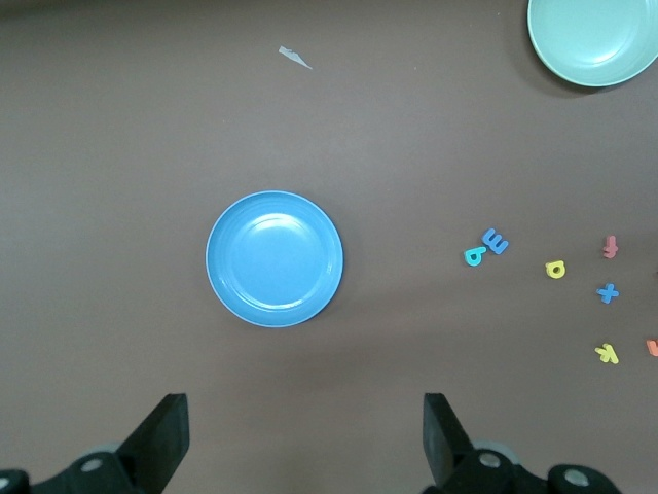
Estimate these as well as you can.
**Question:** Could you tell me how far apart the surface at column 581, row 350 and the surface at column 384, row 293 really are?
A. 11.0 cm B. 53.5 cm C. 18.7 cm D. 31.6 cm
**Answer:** D.

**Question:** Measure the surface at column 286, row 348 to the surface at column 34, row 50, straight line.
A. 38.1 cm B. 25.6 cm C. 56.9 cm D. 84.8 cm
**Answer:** C.

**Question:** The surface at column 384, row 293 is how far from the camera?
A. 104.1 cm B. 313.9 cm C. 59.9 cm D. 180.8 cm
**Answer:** C.

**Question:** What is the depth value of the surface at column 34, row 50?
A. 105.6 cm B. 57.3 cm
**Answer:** B.

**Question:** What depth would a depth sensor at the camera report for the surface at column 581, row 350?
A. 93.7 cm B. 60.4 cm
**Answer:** B.

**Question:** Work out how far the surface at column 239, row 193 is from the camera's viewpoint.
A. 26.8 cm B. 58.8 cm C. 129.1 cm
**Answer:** B.

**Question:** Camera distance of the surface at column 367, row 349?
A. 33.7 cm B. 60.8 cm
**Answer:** B.

